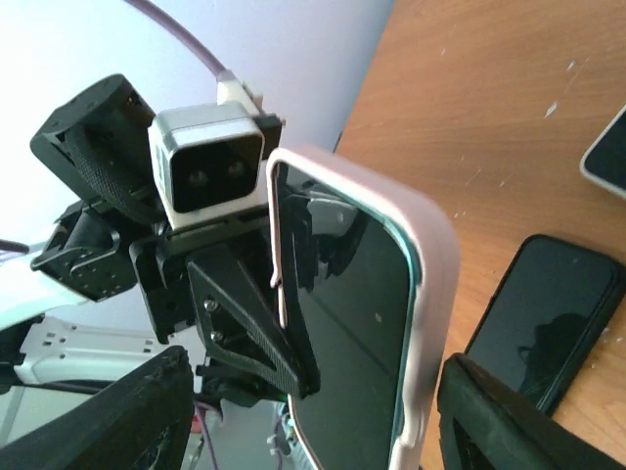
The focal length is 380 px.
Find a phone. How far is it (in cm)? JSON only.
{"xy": [559, 293], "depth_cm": 25.4}
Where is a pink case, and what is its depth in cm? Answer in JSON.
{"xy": [416, 214], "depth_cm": 7.7}
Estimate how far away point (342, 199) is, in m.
0.095
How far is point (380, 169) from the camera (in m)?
0.544
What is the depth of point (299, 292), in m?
0.145
